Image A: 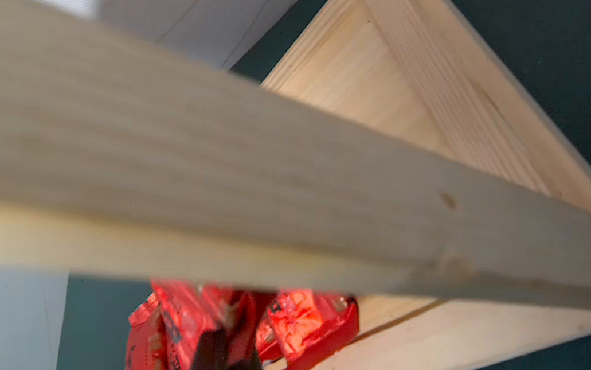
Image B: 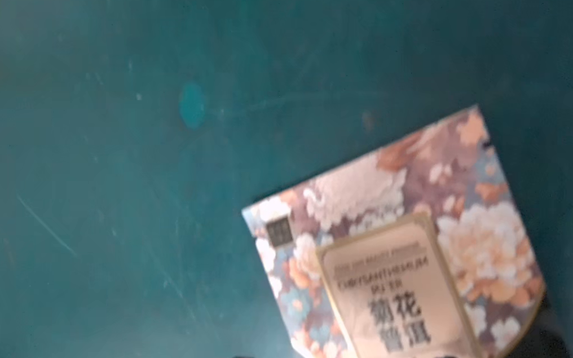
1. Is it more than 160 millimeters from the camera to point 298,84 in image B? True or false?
False.
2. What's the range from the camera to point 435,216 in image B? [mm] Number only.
102
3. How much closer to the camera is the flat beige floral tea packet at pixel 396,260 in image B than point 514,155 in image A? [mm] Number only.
46
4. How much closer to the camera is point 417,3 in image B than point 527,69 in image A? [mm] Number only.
79
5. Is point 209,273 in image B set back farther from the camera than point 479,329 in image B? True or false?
True.
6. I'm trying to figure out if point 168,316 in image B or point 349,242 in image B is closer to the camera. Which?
point 349,242 in image B
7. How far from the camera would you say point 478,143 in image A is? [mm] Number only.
166
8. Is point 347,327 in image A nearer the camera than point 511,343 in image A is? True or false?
False.
